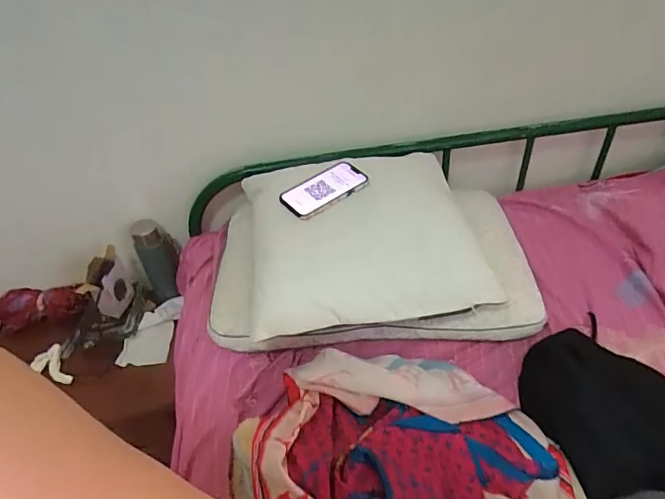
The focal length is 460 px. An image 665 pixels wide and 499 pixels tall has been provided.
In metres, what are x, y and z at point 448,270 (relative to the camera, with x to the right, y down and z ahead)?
(0.203, 0.037, 0.808)

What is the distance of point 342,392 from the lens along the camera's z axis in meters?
0.677

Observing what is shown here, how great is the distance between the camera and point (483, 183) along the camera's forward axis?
112.1 centimetres

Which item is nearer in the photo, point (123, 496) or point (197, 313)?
point (123, 496)

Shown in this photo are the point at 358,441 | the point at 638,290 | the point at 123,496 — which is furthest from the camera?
the point at 638,290

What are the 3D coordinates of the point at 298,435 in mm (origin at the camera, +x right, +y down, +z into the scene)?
(-45, 250, 621)

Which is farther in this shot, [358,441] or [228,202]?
[228,202]

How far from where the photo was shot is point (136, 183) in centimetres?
99.4

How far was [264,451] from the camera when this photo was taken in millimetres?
600

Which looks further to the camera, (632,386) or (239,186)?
(239,186)

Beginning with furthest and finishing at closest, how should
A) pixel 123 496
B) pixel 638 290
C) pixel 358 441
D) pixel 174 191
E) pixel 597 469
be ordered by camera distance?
pixel 174 191 > pixel 638 290 > pixel 597 469 > pixel 358 441 > pixel 123 496

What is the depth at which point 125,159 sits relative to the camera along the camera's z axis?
953 mm

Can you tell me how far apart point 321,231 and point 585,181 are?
0.720 m

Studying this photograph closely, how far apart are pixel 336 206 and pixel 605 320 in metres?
0.584

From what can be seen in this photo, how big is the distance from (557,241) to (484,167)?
231mm

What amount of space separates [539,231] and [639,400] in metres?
0.422

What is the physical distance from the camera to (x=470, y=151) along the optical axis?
1024 mm

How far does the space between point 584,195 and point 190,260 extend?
3.002ft

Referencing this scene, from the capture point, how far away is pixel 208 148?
0.911 meters

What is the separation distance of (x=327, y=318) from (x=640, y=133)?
0.841m

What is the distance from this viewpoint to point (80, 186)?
0.996 m

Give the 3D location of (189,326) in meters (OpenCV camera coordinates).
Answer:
(-0.283, 0.153, 0.916)

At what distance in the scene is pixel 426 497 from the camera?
1.725 ft
